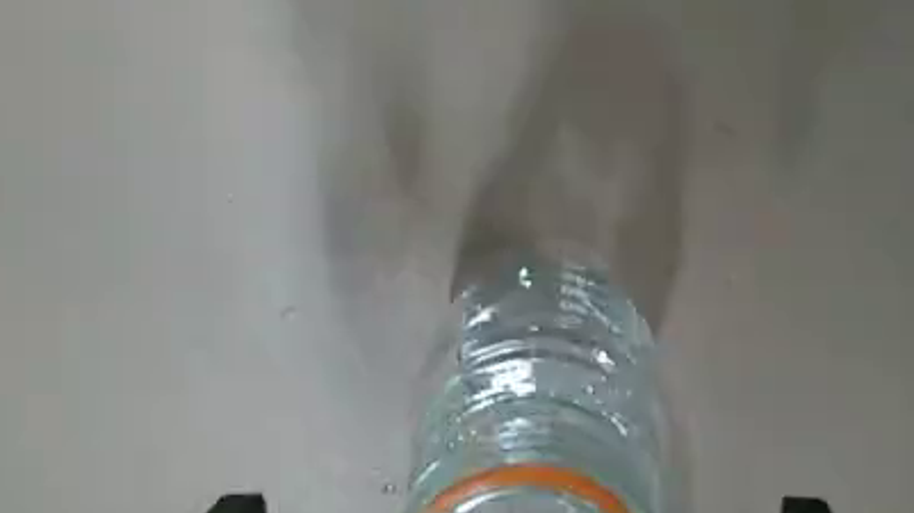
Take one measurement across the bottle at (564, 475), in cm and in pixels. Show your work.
Actual size: about 4.7 cm
Endpoints: (414, 469), (660, 480)
Apparent size = sqrt((660 - 414)^2 + (480 - 469)^2) = 246 px
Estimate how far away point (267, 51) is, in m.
0.21
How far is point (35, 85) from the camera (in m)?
0.22
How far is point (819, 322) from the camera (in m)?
0.23
